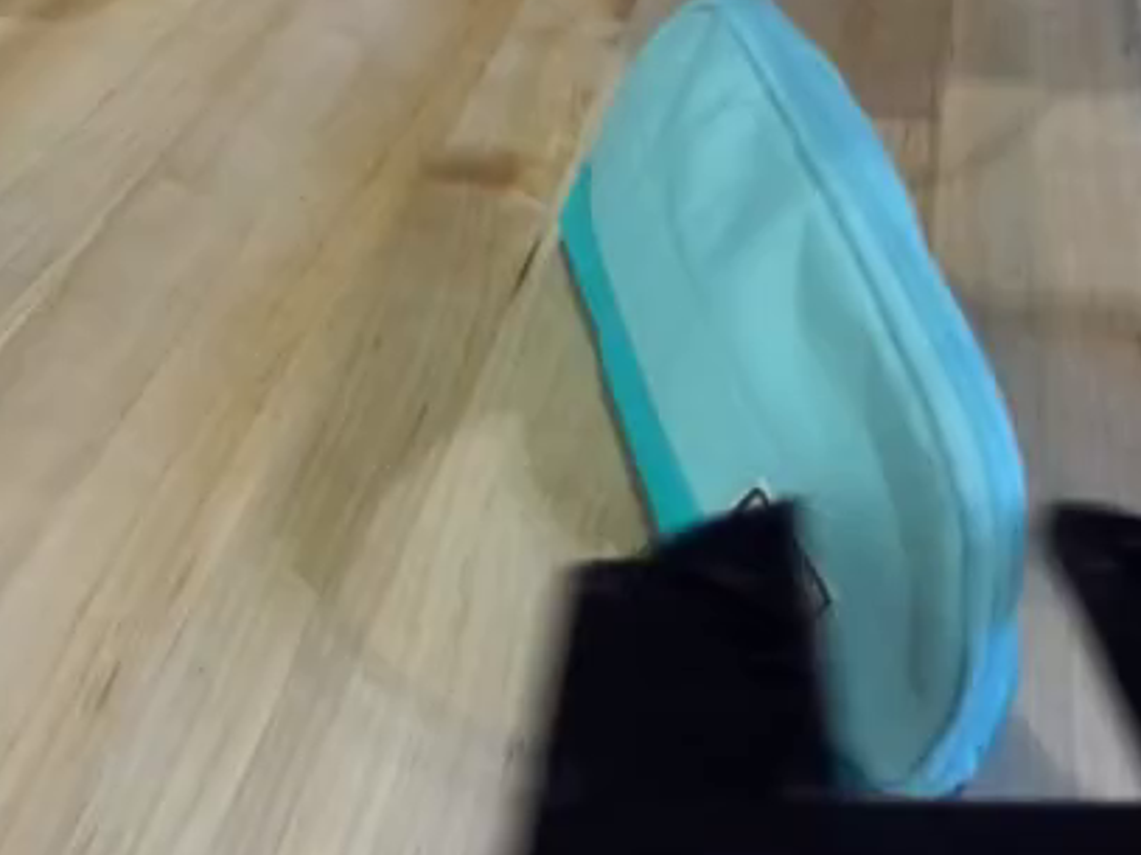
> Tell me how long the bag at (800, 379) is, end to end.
I'd say 20.5 centimeters.
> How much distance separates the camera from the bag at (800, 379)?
Its depth is about 23.3 centimeters.
